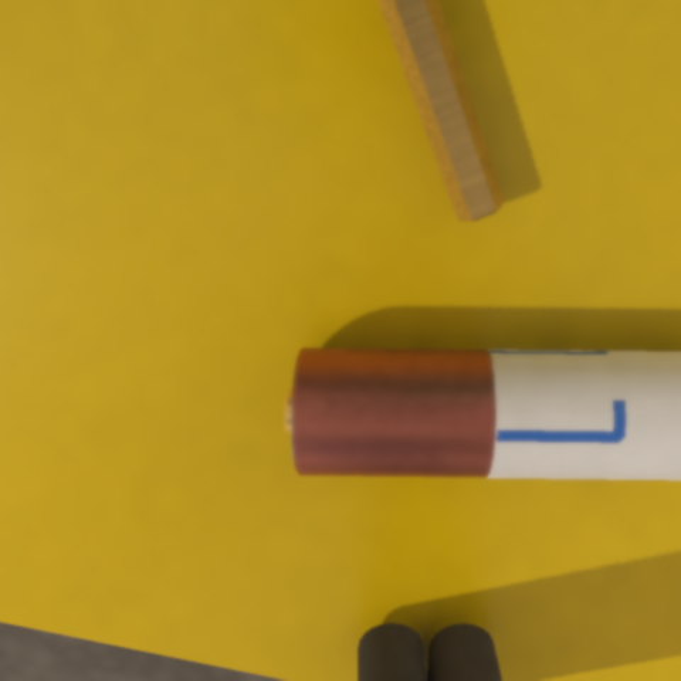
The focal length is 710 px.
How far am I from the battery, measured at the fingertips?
49 millimetres.
